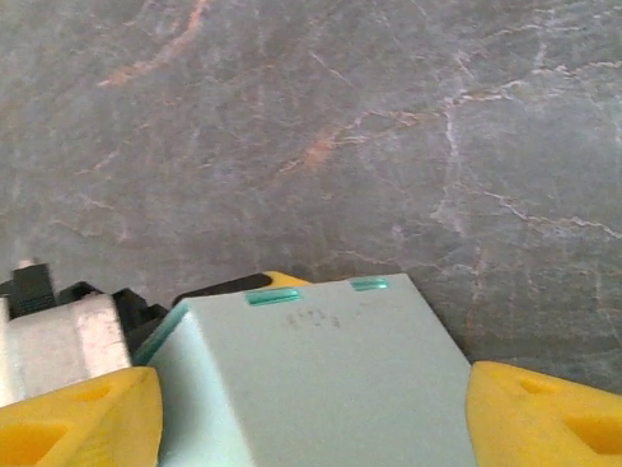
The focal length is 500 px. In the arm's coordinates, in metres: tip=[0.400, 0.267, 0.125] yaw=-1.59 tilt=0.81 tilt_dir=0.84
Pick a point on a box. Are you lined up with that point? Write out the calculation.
Box: pixel (330, 410)
Where the gripper would land if it went straight down: (495, 310)
Offset right in the image ≈ -0.010 m
Offset up in the image ≈ -0.012 m
Image right, in the arm's axes = (cos(yaw), sin(yaw)) = (cos(-1.59), sin(-1.59)) = (-0.019, -1.000)
Image up, in the arm's axes = (-sin(yaw), cos(yaw)) = (1.000, -0.019)
Move = offset right × image right + offset up × image up = -0.010 × (-0.019, -1.000) + (-0.012) × (1.000, -0.019) = (-0.012, 0.010) m
New position = tip + move = (0.400, 0.267) + (-0.012, 0.010) = (0.388, 0.277) m
Length of the move = √((-0.012)² + 0.010²) = 0.016 m
Lined up (within 0.02 m)? 0.016 < 0.02, so yes
